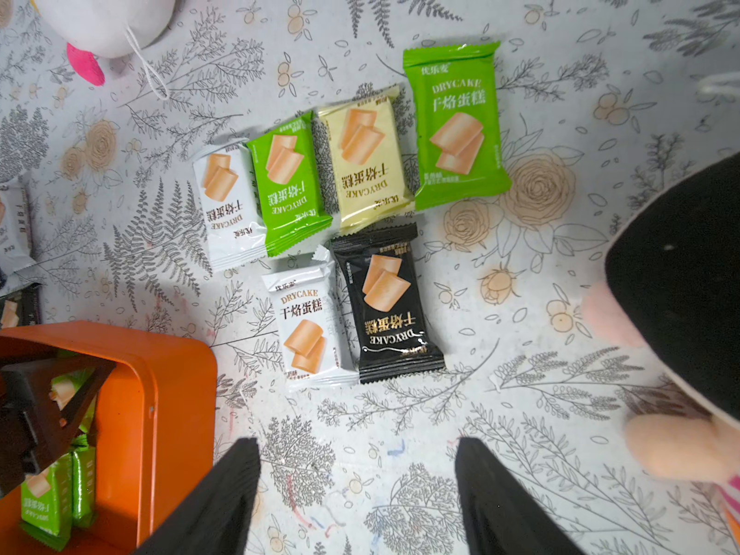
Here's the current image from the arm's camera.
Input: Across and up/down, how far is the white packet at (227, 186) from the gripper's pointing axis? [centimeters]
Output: Left by 9.5 centimeters / up by 4.3 centimeters
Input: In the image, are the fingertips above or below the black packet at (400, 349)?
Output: Below
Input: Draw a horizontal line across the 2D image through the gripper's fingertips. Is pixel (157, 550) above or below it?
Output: Below
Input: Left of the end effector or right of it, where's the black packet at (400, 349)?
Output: Right
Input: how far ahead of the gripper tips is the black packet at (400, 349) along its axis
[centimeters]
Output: ~8.6 centimeters
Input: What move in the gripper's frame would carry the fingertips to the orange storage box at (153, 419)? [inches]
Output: Left by 5.1 inches / down by 2.9 inches / forward by 2.9 inches
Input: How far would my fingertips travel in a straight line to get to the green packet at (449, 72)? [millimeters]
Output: ~184 millimeters
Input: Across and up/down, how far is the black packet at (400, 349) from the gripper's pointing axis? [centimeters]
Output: Right by 2.4 centimeters / down by 3.2 centimeters
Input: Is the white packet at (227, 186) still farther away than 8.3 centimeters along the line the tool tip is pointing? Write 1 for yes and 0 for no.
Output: 1
